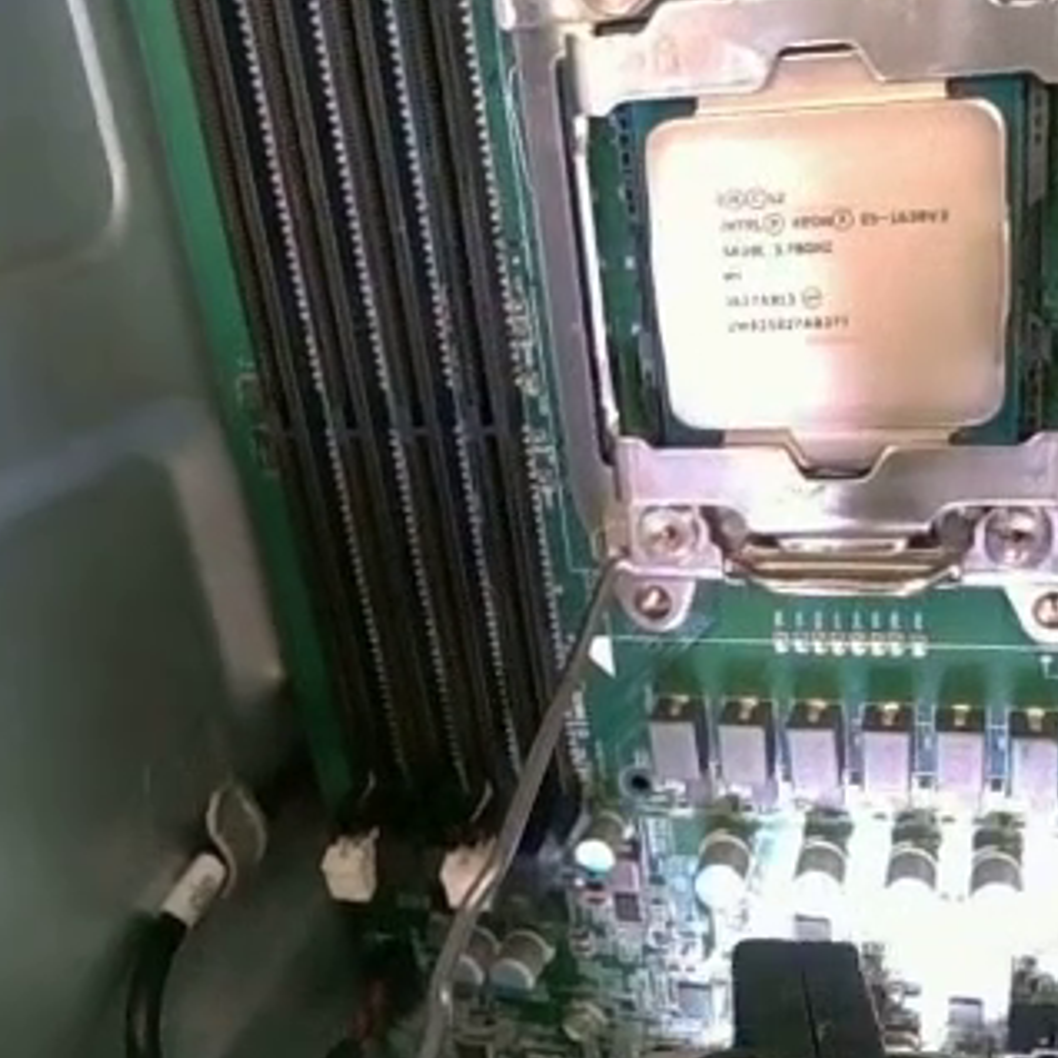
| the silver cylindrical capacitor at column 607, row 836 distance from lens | 20.6 cm |
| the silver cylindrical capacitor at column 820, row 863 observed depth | 19.9 cm |
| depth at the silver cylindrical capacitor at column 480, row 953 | 22.6 cm |
